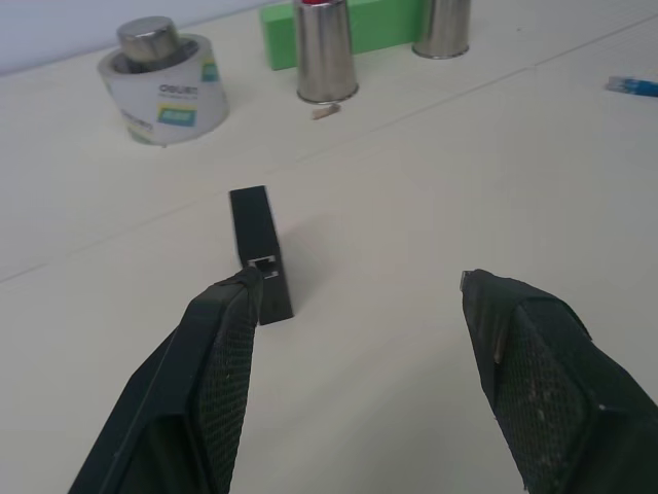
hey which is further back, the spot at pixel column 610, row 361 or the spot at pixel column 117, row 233 The spot at pixel column 117, row 233 is the farther one.
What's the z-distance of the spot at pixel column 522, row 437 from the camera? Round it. Close to 7 cm.
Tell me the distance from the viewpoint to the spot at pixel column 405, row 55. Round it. Somewhere near 43 cm.
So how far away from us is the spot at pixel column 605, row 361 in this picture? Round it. I'd estimate 6 cm.
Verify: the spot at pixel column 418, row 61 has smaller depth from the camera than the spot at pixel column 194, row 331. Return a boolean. false
